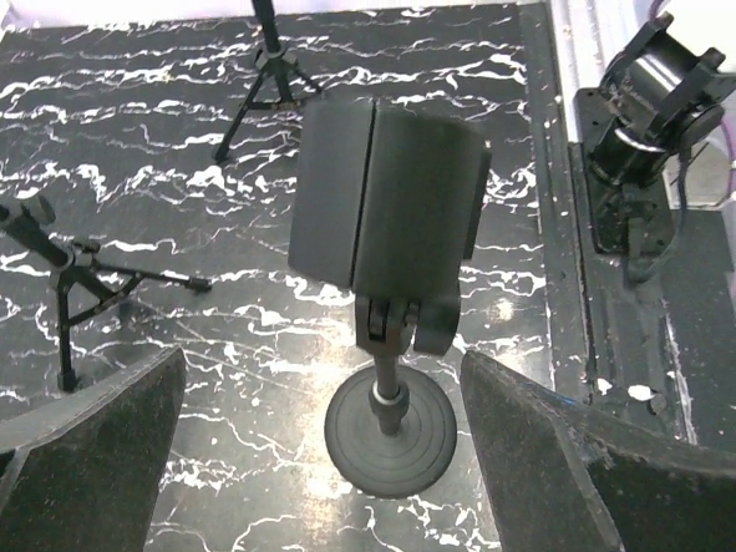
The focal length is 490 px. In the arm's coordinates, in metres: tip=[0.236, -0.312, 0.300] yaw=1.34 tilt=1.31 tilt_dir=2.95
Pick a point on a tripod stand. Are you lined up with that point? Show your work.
Tripod stand: at (76, 264)
Going straight down, the gripper lands at: (366, 467)
Offset right in the picture ≈ -0.234 m
Offset up in the picture ≈ 0.151 m
Picture right, in the arm's axes = (cos(yaw), sin(yaw)) = (cos(1.34), sin(1.34)) = (0.229, 0.973)
Picture up, in the arm's axes = (-sin(yaw), cos(yaw)) = (-0.973, 0.229)
Move = offset right · picture right + offset up · picture up = -0.234 · (0.229, 0.973) + 0.151 · (-0.973, 0.229) = (-0.201, -0.193) m
Goal = tip + move = (0.236, -0.312) + (-0.201, -0.193) = (0.035, -0.505) m
Distance to move = √((-0.201)² + (-0.193)²) = 0.279 m
Lined up (within 0.02 m)? 0.279 ≥ 0.02, so no
